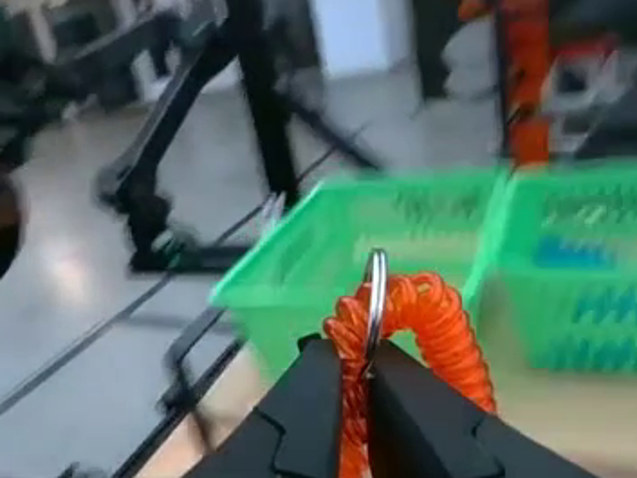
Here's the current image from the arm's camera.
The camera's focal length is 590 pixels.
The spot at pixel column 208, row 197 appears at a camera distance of 368 cm.
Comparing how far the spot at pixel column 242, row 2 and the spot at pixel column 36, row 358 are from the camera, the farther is the spot at pixel column 36, row 358.
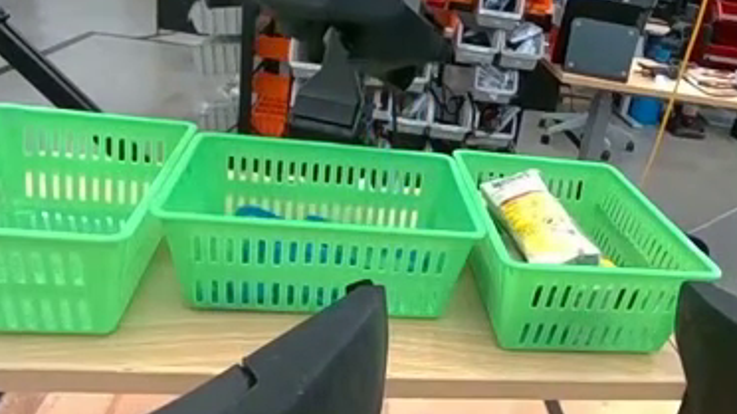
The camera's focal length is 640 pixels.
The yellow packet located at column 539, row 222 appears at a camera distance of 33 cm.
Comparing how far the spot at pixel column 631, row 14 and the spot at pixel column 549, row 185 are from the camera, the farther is the spot at pixel column 631, row 14.
